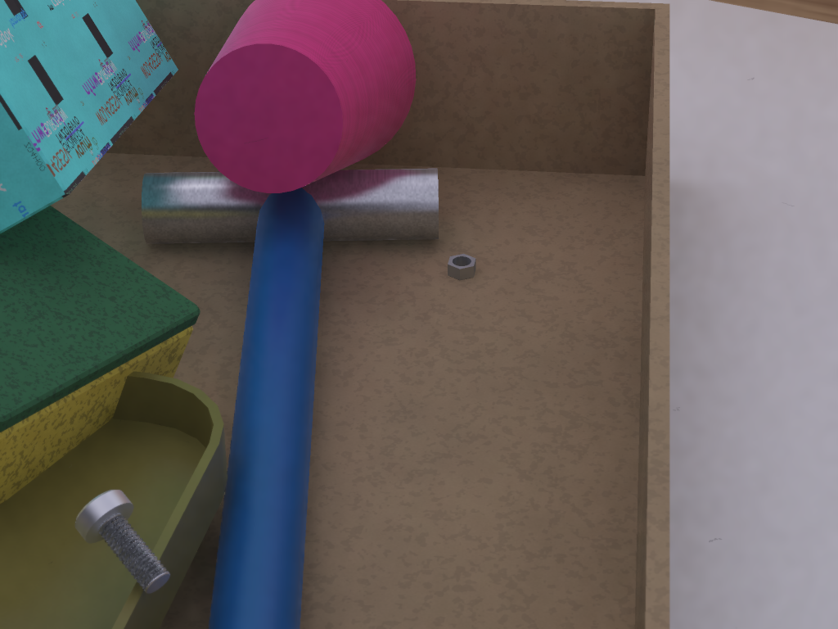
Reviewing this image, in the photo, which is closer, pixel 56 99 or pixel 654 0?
pixel 56 99

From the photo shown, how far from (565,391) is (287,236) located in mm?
116

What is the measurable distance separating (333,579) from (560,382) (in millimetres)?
124

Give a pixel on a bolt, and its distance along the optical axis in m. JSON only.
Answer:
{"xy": [121, 537], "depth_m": 0.487}

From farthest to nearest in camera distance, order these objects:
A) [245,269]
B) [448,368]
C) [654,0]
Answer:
[654,0] > [245,269] > [448,368]

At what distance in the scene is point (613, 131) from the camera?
75.1 centimetres

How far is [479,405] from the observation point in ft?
2.061

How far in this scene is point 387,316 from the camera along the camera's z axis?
0.674 meters

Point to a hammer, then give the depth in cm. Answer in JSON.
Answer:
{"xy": [278, 354], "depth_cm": 60.9}

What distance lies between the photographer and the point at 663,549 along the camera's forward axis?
453 millimetres

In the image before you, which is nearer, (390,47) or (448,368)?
(448,368)

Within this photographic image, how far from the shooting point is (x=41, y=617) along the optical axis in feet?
1.647

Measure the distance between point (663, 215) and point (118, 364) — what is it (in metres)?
0.173

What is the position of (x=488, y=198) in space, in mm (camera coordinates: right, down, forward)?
(28, -46, 746)

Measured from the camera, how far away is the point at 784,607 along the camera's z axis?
0.547 metres

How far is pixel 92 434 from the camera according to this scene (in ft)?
1.889

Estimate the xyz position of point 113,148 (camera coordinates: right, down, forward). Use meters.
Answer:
(-0.126, -0.068, 0.781)

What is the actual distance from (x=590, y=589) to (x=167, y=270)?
230 millimetres

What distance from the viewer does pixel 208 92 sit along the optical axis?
65.3 cm
